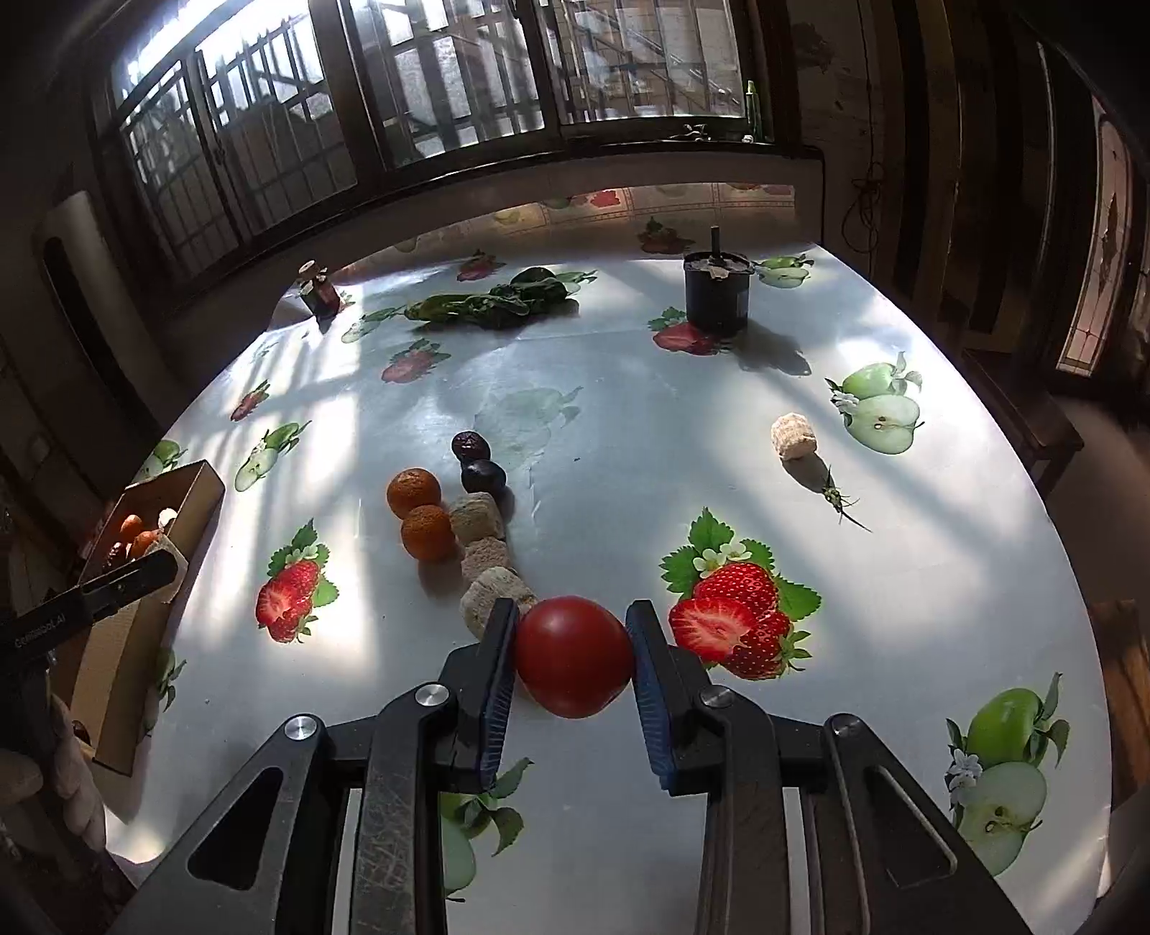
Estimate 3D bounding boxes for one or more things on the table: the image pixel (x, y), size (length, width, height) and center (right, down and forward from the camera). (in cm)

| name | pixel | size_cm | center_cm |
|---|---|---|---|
| orange fruit | [427, 534] | [2.8, 2.4, 2.5] | [-7.8, 3.8, 23.1] |

